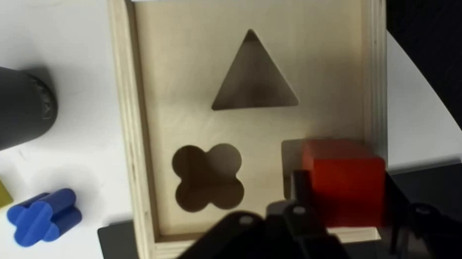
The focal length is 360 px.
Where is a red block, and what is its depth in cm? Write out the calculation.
Pixel: (345, 168)
Opposite edges: (311, 183), (384, 183)
Apparent size = 384 − 311 = 73 px
Actual size ≈ 2.9 cm
Depth = focal length × actual size / apparent size = 360 × 2.9 / 73 = 14.3 cm
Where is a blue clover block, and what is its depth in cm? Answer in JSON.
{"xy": [43, 217], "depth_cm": 29.0}
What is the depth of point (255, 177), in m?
0.20
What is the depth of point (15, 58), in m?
0.31
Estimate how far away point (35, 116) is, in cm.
28.2
